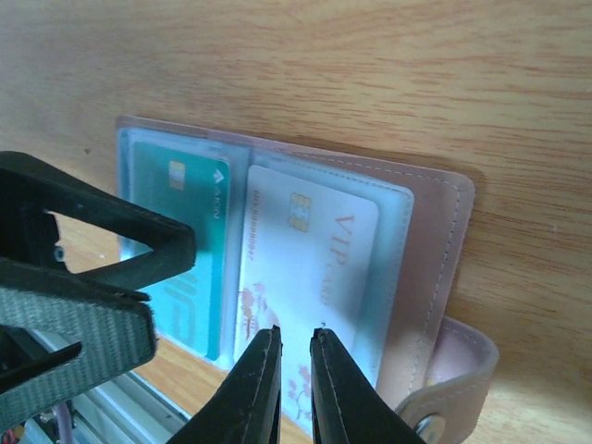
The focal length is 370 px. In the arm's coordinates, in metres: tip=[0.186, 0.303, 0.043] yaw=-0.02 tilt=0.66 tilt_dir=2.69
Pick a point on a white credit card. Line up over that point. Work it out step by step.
White credit card: at (309, 231)
Spot straight below the gripper: (336, 317)
Offset right in the picture ≈ -0.011 m
Offset up in the picture ≈ 0.026 m
Picture right, in the arm's axes = (cos(yaw), sin(yaw)) = (cos(-0.02), sin(-0.02)) = (1.000, -0.020)
Picture up, in the arm's axes = (-sin(yaw), cos(yaw)) = (0.020, 1.000)
Move = offset right * picture right + offset up * picture up = -0.011 * (1.000, -0.020) + 0.026 * (0.020, 1.000) = (-0.010, 0.026) m
Goal = tip + move = (0.186, 0.303) + (-0.010, 0.026) = (0.176, 0.329) m
Length of the move = sqrt((-0.010)^2 + 0.026^2) = 0.028 m
Lined up to begin with (within 0.02 m)? 0.028 >= 0.02, so no
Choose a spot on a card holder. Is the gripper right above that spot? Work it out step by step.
Card holder: at (428, 363)
Spot straight below the gripper: (336, 317)
Offset right in the picture ≈ 0.026 m
Offset up in the picture ≈ -0.010 m
Picture right, in the arm's axes = (cos(yaw), sin(yaw)) = (cos(-0.02), sin(-0.02)) = (1.000, -0.020)
Picture up, in the arm's axes = (-sin(yaw), cos(yaw)) = (0.020, 1.000)
Move = offset right * picture right + offset up * picture up = 0.026 * (1.000, -0.020) + (-0.010) * (0.020, 1.000) = (0.026, -0.011) m
Goal = tip + move = (0.186, 0.303) + (0.026, -0.011) = (0.212, 0.292) m
Length of the move = sqrt(0.026^2 + (-0.011)^2) = 0.028 m
Lined up (within 0.02 m)? 0.028 >= 0.02, so no
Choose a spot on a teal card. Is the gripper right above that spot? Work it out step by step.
Teal card: at (181, 185)
Spot straight below the gripper: (336, 317)
Offset right in the picture ≈ -0.070 m
Offset up in the picture ≈ 0.037 m
Picture right, in the arm's axes = (cos(yaw), sin(yaw)) = (cos(-0.02), sin(-0.02)) = (1.000, -0.020)
Picture up, in the arm's axes = (-sin(yaw), cos(yaw)) = (0.020, 1.000)
Move = offset right * picture right + offset up * picture up = -0.070 * (1.000, -0.020) + 0.037 * (0.020, 1.000) = (-0.069, 0.038) m
Goal = tip + move = (0.186, 0.303) + (-0.069, 0.038) = (0.117, 0.341) m
Length of the move = sqrt((-0.069)^2 + 0.038^2) = 0.079 m
Lined up (within 0.02 m)? 0.079 >= 0.02, so no
